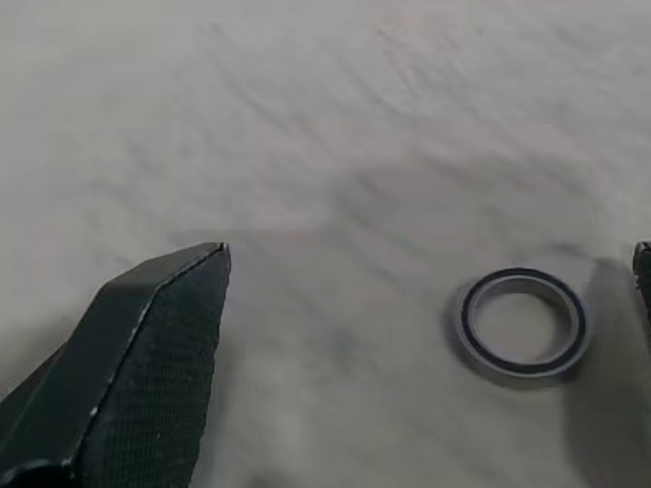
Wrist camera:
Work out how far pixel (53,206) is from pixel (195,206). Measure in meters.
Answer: Approx. 0.028 m
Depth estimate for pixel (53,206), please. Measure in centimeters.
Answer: Approx. 12.9 cm
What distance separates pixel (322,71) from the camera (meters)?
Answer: Approx. 0.145 m
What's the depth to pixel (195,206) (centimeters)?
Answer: Approx. 12.6 cm
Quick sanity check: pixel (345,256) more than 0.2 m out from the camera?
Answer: No
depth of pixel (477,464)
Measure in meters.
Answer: Approx. 0.093 m
